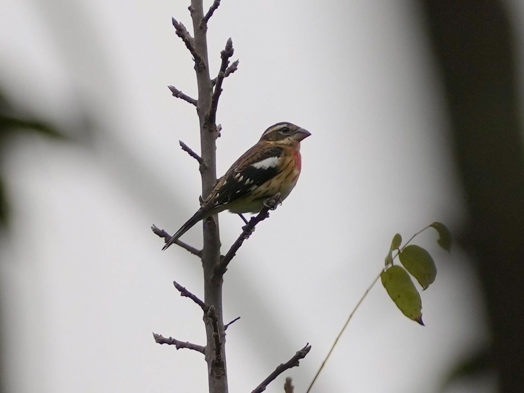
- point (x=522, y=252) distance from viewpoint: 0.45 m
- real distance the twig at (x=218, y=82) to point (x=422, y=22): 0.45 m
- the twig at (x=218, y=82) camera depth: 0.89 m
